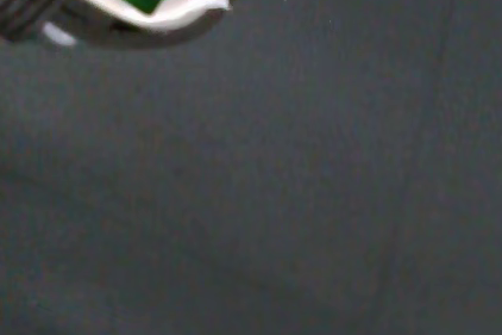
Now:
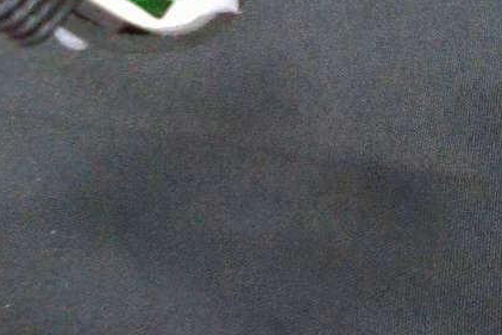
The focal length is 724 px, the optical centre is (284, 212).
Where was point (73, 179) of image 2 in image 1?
[78, 236]
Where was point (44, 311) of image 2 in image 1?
[53, 308]
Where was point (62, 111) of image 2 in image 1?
[78, 192]
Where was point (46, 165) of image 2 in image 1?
[65, 223]
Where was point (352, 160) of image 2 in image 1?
[228, 264]
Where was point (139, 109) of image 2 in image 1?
[122, 203]
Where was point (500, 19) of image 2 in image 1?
[319, 206]
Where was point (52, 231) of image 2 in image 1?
[63, 264]
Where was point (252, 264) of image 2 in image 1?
[166, 308]
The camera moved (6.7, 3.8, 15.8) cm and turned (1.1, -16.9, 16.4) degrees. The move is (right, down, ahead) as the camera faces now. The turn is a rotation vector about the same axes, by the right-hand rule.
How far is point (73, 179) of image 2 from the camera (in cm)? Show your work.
Match in image 1: (78, 236)
Lens distortion: small
Without the rotation = (78, 236) rotated by (-1.1, 16.9, -16.4) degrees = (310, 274)
Shift in x = 310 - 73 = 237 px
Pixels from centre = 310 - 284 = 26 px
Depth = (focal length * move right - pixels from centre * move ahead) / shift = (724 * 6.7 - 26 * 15.8) / 237 = (4850.8 - 410.8) / 237 = 4440 / 237 = 18.7 cm
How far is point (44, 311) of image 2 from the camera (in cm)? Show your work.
Match in image 1: (53, 308)
Lens distortion: small
Without the rotation = (53, 308) rotated by (-1.1, 16.9, -16.4) degrees = (307, 347)
Shift in x = 307 - 44 = 263 px
Pixels from centre = 307 - 284 = 23 px
Depth = (focal length * move right - pixels from centre * move ahead) / shift = (724 * 6.7 - 23 * 15.8) / 263 = (4850.8 - 363.4) / 263 = 4487.4 / 263 = 17.1 cm
